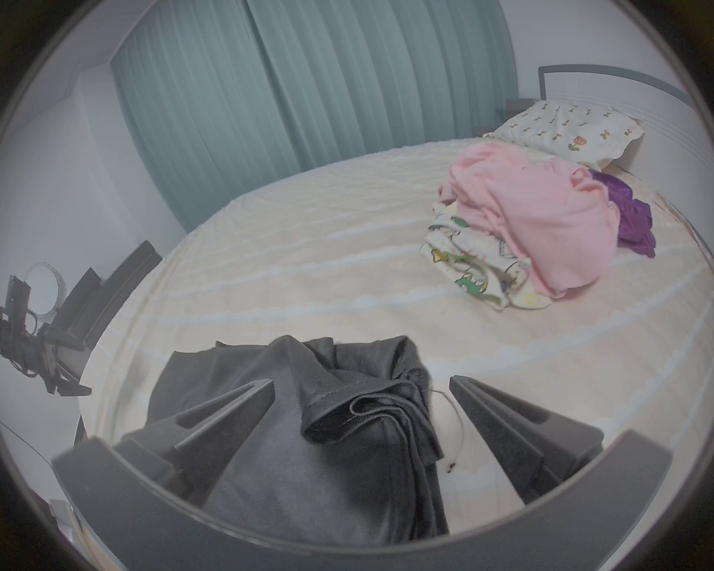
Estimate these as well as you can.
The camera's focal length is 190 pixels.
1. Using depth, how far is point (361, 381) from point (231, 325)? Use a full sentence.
As the crow flies, point (361, 381) to point (231, 325) is 20.1 centimeters.
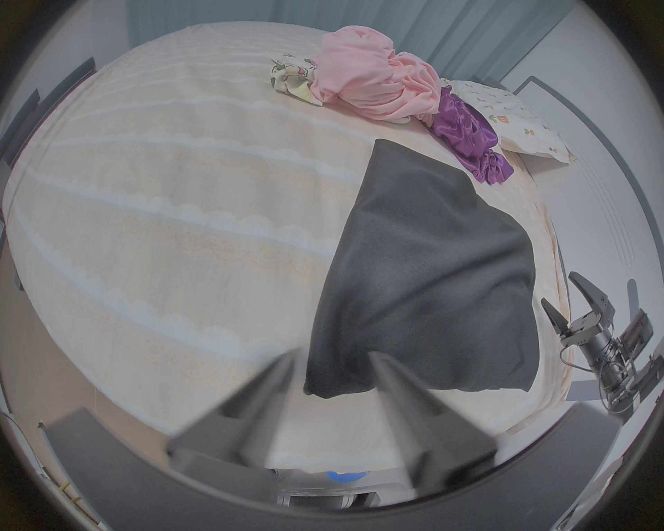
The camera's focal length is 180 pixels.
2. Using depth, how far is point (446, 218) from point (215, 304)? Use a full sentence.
As the crow flies, point (446, 218) to point (215, 304) is 21.1 centimeters.
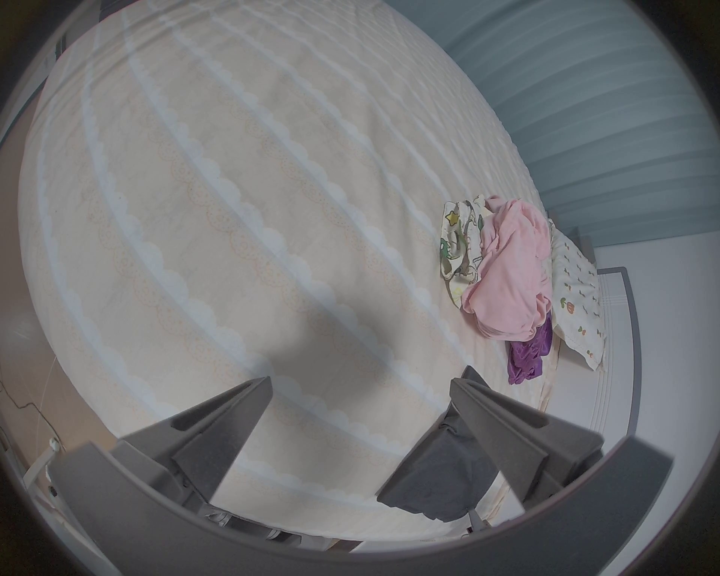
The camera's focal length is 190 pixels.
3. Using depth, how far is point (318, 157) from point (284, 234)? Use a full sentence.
As the crow flies, point (318, 157) to point (284, 234) is 8.9 centimeters.
